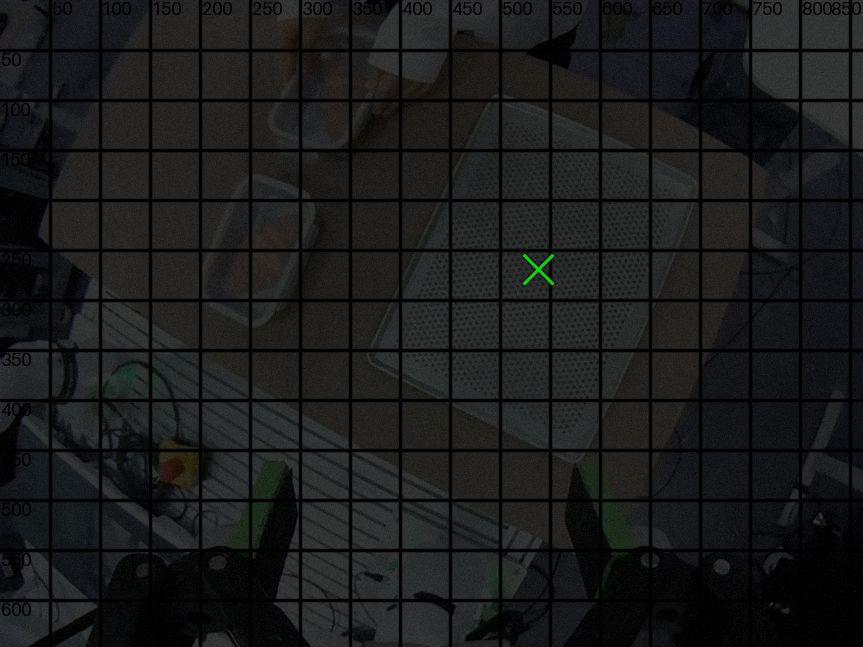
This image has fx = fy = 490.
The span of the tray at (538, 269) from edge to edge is 31 cm.
